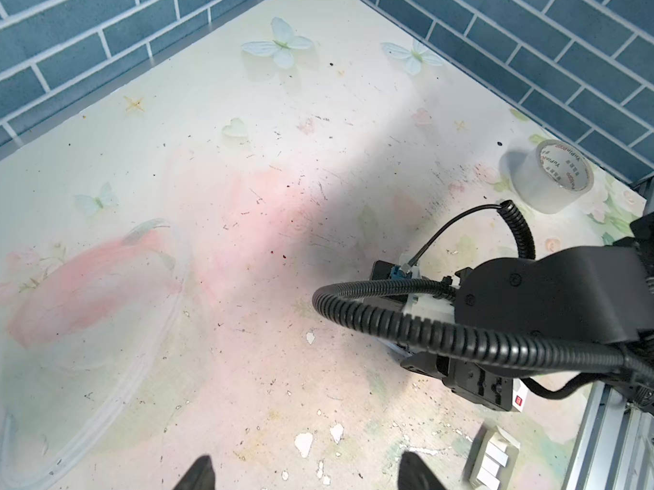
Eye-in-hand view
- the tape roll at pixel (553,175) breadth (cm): 10.1
